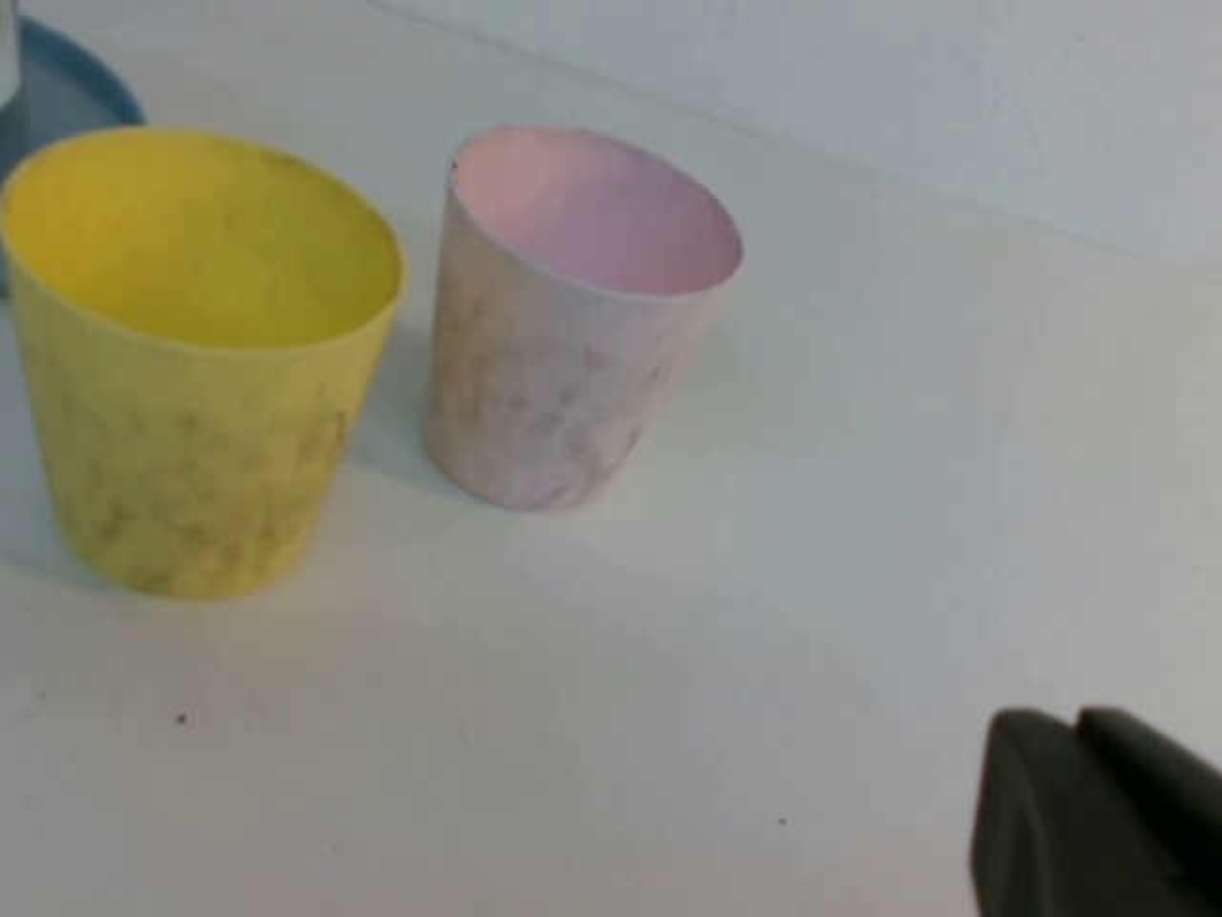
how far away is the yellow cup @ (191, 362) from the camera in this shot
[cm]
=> 24
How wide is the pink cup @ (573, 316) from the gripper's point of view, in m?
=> 0.08
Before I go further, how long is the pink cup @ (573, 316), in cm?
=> 12
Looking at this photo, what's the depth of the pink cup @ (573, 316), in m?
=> 0.31
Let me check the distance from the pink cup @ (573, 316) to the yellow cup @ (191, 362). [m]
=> 0.11
